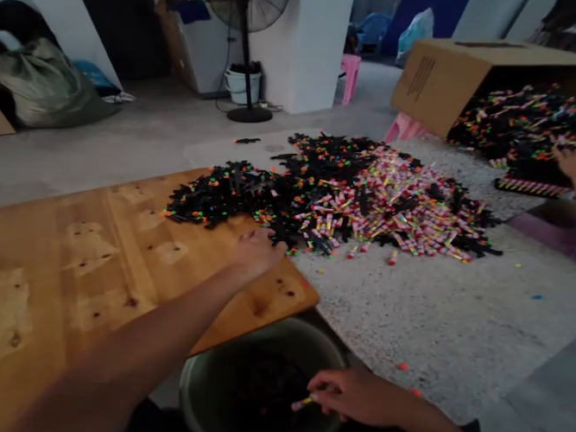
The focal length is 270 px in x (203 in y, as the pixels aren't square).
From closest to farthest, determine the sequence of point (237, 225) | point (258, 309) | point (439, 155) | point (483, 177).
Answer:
point (258, 309)
point (237, 225)
point (483, 177)
point (439, 155)

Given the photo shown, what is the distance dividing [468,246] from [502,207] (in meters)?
0.299

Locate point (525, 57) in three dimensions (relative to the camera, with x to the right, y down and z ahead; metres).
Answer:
(0.822, -0.719, 1.039)

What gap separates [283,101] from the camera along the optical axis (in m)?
2.944

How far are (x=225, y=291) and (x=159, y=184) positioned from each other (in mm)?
580

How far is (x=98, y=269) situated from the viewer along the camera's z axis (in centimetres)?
55.7

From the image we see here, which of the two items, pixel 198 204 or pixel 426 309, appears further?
pixel 198 204

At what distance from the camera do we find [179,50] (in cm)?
306.5

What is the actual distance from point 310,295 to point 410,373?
0.227m

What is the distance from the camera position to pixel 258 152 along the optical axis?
1.080 metres

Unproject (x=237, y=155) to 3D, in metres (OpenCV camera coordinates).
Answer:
(-0.189, -0.296, 1.066)

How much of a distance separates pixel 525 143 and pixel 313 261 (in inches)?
40.80

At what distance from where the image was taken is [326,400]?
1.153 ft

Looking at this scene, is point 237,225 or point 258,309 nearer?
point 258,309

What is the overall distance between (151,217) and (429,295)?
2.253 feet

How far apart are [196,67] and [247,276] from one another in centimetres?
342.3

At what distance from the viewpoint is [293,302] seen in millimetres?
494

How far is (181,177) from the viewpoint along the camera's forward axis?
0.846 m

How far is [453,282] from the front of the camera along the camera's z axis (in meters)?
0.577

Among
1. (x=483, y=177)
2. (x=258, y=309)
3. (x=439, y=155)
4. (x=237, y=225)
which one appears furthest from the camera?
(x=439, y=155)

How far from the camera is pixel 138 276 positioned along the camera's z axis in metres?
0.541

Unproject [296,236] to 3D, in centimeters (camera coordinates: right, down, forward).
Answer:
(1.8, 6.8, 63.9)
